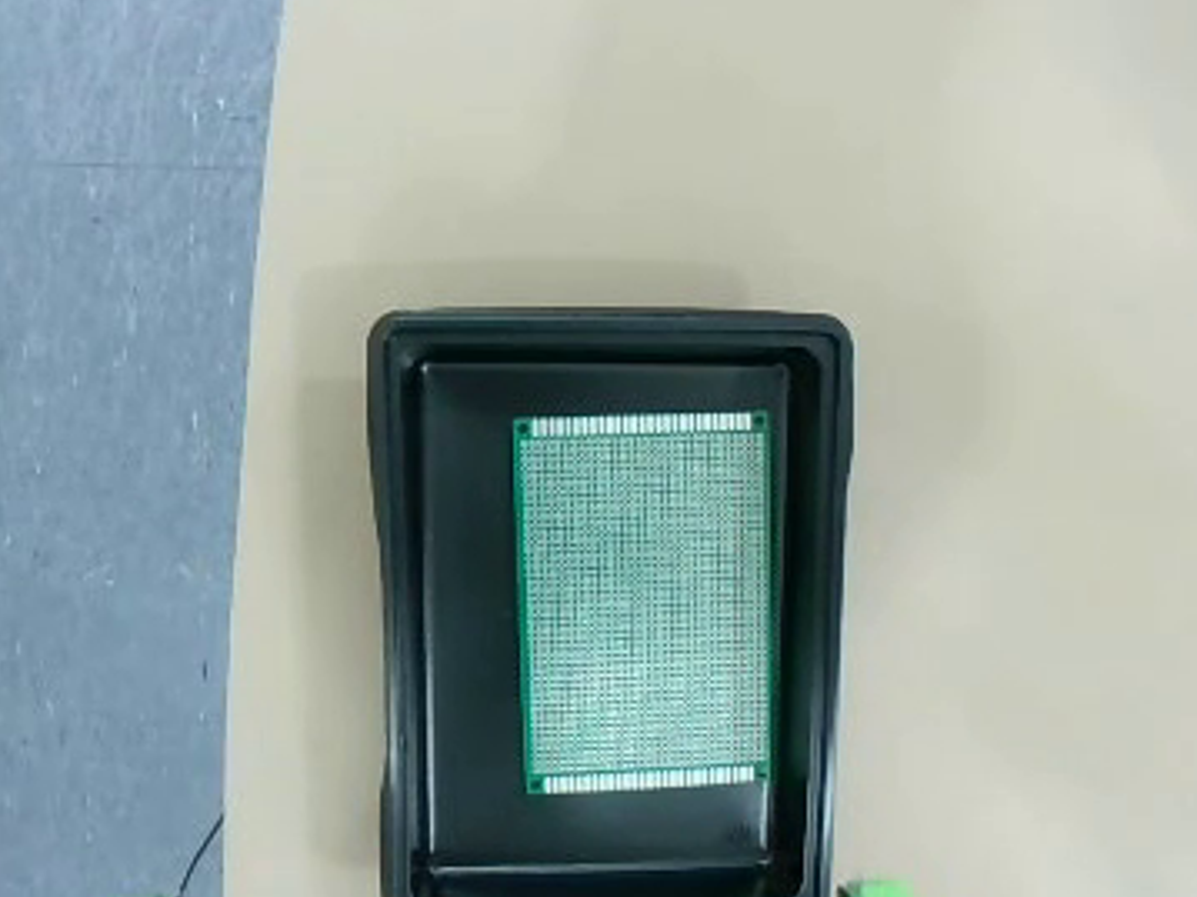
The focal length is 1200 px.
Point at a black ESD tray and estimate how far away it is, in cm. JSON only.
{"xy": [488, 858], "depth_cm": 38.1}
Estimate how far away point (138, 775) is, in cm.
126.9
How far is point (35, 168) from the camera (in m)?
1.174
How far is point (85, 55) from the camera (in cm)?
115.9
